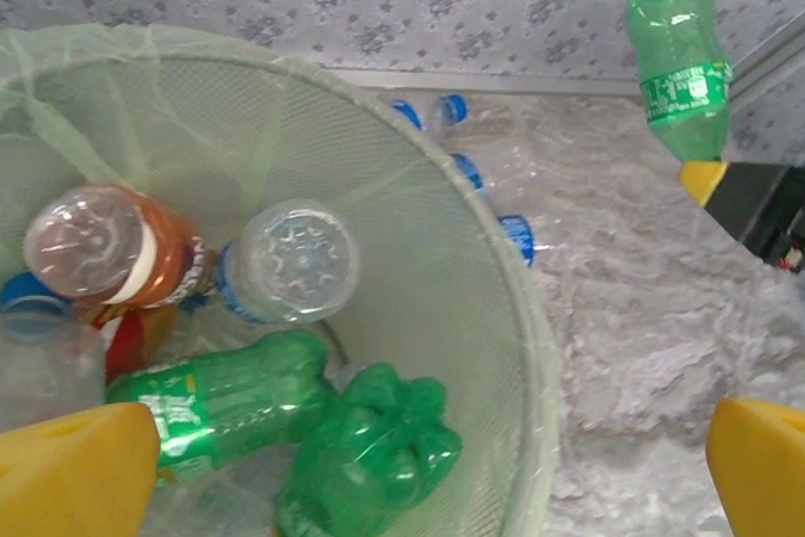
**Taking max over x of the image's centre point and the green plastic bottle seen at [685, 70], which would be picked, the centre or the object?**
The object

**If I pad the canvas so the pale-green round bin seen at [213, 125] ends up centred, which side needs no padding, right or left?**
Right

